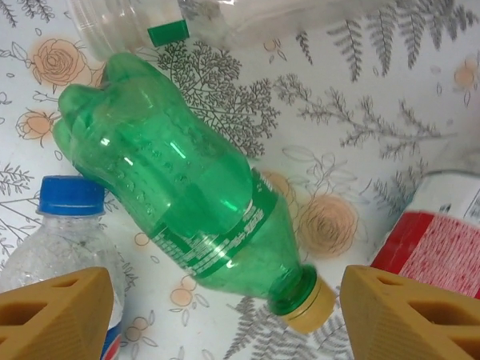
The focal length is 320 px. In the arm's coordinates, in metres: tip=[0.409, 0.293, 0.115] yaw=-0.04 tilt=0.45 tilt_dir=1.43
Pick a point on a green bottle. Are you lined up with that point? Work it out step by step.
Green bottle: at (177, 193)
Going straight down, the gripper lands at: (221, 248)
Error right in the picture ≈ -0.018 m
Error up in the picture ≈ 0.023 m
Picture right, in the arm's axes = (cos(yaw), sin(yaw)) = (cos(-0.04), sin(-0.04)) = (0.999, -0.040)
Picture up, in the arm's axes = (-sin(yaw), cos(yaw)) = (0.040, 0.999)
Move = error right × picture right + error up × picture up = -0.018 × (0.999, -0.040) + 0.023 × (0.040, 0.999) = (-0.017, 0.024) m
New position = tip + move = (0.409, 0.293) + (-0.017, 0.024) = (0.392, 0.317) m
Distance to move = √((-0.017)² + 0.024²) = 0.029 m
Lined up (within 0.02 m)? 0.029 ≥ 0.02, so no
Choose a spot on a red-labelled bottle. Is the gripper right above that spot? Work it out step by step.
Red-labelled bottle: at (437, 244)
Going straight down, the gripper lands at: (221, 248)
Error right in the picture ≈ 0.097 m
Error up in the picture ≈ -0.001 m
Picture right, in the arm's axes = (cos(yaw), sin(yaw)) = (cos(-0.04), sin(-0.04)) = (0.999, -0.040)
Picture up, in the arm's axes = (-sin(yaw), cos(yaw)) = (0.040, 0.999)
Move = error right × picture right + error up × picture up = 0.097 × (0.999, -0.040) + (-0.001) × (0.040, 0.999) = (0.097, -0.005) m
New position = tip + move = (0.409, 0.293) + (0.097, -0.005) = (0.506, 0.288) m
Distance to move = √(0.097² + (-0.005)²) = 0.097 m
Lined up (within 0.02 m)? 0.097 ≥ 0.02, so no
